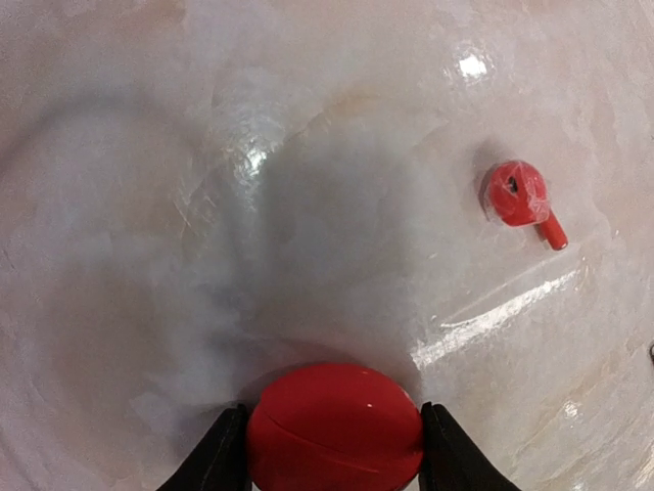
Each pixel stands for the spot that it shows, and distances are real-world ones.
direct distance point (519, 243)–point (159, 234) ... 9.9 centimetres
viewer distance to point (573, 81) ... 9.0 centimetres
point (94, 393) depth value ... 9.0 centimetres
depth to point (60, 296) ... 8.5 centimetres
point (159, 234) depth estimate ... 8.5 centimetres
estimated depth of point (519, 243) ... 9.6 centimetres
